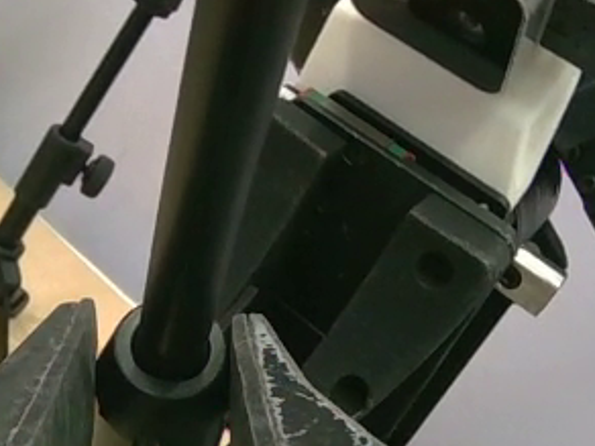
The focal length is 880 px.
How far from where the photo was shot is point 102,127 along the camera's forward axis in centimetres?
70.4

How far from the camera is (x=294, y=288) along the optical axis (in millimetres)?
211

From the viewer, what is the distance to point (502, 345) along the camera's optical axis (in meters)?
0.621

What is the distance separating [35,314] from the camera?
0.563 m

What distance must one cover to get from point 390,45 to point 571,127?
70 millimetres

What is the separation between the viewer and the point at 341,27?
0.210 m

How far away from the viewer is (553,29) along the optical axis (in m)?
0.181

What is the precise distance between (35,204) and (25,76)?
34.1 centimetres

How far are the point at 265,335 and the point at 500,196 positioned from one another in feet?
0.304

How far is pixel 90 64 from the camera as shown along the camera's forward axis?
69.8 cm

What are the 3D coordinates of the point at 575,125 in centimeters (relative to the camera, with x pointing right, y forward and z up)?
(7.5, 24.8, 2.7)

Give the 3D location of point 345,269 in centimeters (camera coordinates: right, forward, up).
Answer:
(1.0, 20.5, -1.1)

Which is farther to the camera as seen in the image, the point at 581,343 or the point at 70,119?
the point at 581,343

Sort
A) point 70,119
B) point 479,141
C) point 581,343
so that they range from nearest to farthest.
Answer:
point 479,141 → point 70,119 → point 581,343

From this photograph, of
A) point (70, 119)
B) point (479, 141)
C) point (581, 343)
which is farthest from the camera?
point (581, 343)

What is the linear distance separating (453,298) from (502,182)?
0.033 m

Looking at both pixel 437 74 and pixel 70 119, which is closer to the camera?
pixel 437 74

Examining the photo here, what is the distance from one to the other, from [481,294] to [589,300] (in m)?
0.441

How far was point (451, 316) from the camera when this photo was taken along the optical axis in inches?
7.32

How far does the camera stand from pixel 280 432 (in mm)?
92

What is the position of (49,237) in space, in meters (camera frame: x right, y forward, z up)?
(-0.188, 0.652, -0.011)
